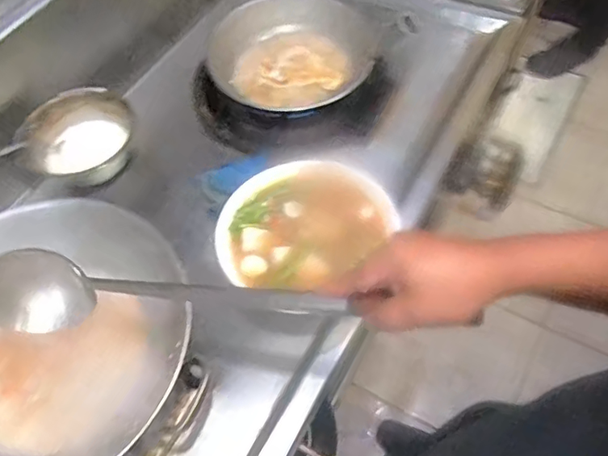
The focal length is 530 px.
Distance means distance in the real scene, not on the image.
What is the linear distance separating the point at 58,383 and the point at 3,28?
1.757 ft

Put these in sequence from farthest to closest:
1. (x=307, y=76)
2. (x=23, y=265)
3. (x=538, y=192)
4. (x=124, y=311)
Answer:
1. (x=538, y=192)
2. (x=307, y=76)
3. (x=124, y=311)
4. (x=23, y=265)

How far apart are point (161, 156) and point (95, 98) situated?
13.5cm

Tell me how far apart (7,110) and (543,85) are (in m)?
1.769

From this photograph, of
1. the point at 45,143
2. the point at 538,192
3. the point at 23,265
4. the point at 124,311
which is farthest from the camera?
the point at 538,192

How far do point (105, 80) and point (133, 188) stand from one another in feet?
0.688

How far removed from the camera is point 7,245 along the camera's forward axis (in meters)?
0.676

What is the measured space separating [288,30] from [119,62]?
0.305 m

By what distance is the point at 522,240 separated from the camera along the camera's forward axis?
0.409 meters

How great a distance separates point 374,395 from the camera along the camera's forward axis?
4.532ft

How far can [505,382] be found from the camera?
4.324ft

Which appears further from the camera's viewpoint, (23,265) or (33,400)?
(33,400)

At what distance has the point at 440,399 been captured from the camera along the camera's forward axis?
1356 millimetres

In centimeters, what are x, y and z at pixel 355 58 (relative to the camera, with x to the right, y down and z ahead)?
(8.7, -28.7, 90.8)

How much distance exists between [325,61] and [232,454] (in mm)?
662

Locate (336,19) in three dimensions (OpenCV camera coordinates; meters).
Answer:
(0.056, -0.360, 0.929)

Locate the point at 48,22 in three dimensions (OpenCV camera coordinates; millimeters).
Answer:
(-414, -334, 859)

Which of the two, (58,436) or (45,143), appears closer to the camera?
(58,436)

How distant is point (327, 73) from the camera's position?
93.4 centimetres

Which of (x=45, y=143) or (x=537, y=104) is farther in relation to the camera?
(x=537, y=104)

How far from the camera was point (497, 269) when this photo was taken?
1.278 ft

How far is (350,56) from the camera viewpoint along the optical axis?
3.002 ft

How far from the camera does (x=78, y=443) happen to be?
0.567 metres
